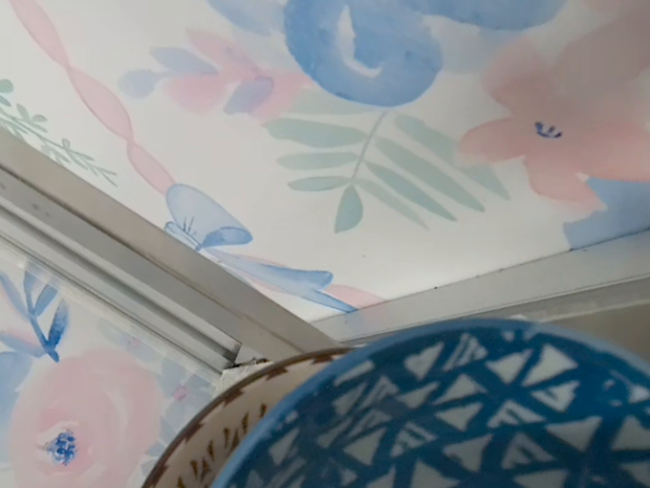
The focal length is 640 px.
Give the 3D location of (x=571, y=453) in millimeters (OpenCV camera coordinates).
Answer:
(46, 39, 132)

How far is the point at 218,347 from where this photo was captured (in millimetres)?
580

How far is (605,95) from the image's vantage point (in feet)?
0.808

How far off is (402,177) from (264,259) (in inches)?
5.91

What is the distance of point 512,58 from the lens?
0.248 meters

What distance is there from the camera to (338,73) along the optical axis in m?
0.281

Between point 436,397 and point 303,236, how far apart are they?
27.7cm

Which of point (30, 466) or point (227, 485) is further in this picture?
point (30, 466)

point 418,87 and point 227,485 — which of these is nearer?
point 227,485

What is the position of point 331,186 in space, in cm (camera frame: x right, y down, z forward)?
(0.0, -2.5, 34.4)

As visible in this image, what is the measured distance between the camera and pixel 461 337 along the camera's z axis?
4.33 inches

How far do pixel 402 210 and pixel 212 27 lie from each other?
0.123 m

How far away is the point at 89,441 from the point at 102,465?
0.077ft

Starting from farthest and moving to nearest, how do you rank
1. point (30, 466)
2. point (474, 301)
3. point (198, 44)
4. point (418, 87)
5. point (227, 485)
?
1. point (30, 466)
2. point (474, 301)
3. point (198, 44)
4. point (418, 87)
5. point (227, 485)

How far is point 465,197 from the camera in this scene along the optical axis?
0.311 m

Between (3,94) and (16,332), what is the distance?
0.681ft

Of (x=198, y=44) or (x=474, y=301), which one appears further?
(x=474, y=301)

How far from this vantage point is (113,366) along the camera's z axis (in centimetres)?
55.0

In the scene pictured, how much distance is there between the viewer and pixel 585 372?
4.67 inches

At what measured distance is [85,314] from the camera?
548 millimetres

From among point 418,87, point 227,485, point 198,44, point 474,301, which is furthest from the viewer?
point 474,301

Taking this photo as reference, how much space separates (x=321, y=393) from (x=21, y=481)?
489 mm

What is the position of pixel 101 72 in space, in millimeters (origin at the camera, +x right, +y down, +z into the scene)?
(-120, -84, 339)
